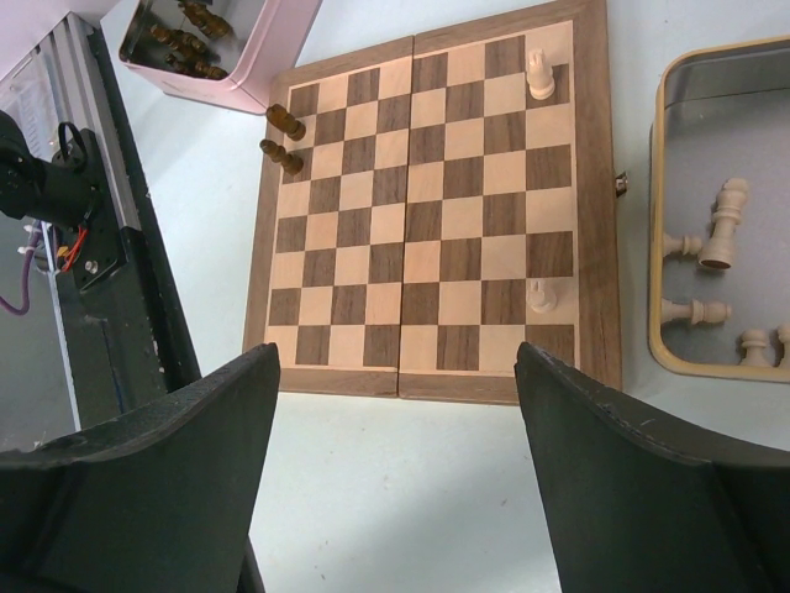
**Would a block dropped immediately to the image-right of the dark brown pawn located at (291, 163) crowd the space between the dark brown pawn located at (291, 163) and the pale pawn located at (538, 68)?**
Yes.

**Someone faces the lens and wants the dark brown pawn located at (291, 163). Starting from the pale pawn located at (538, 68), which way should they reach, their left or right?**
Right.

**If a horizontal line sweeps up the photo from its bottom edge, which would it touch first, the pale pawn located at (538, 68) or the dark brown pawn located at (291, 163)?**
The dark brown pawn.

